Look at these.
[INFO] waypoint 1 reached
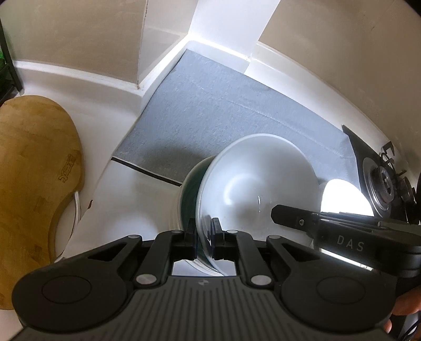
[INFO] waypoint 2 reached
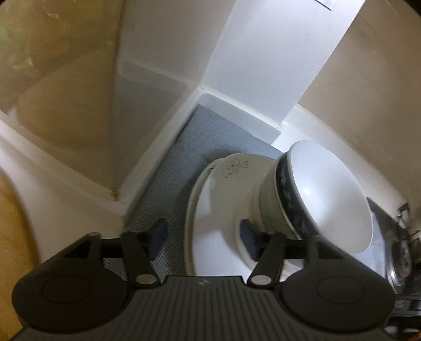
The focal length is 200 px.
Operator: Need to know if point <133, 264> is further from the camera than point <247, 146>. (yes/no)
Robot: No.
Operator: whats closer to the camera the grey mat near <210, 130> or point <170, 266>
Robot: Point <170, 266>.
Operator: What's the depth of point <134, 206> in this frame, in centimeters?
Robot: 19.2 centimeters.
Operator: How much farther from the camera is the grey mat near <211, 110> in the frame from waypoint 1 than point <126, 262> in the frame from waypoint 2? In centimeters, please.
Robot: 24.7 centimeters.
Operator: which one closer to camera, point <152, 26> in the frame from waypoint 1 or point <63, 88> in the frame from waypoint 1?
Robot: Point <152, 26> in the frame from waypoint 1.
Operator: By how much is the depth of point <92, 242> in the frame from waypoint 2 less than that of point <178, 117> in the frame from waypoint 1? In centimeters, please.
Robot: 21.0 centimeters.
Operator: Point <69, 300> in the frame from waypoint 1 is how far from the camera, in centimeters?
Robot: 4.1 centimeters.
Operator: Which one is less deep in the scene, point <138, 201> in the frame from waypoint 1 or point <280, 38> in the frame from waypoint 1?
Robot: Point <138, 201> in the frame from waypoint 1.
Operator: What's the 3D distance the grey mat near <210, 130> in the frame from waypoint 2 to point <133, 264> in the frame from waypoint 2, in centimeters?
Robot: 23.2 centimeters.
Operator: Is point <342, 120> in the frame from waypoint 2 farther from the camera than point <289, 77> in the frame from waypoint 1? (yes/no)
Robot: No.
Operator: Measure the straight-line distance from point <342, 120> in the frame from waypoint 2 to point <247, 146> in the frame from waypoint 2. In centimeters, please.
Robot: 32.7 centimeters.
